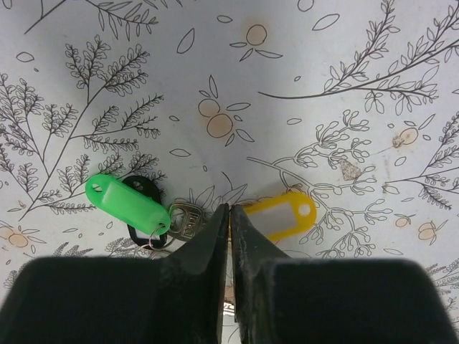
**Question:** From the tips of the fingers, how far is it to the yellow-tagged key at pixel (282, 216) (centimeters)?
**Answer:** 2.9

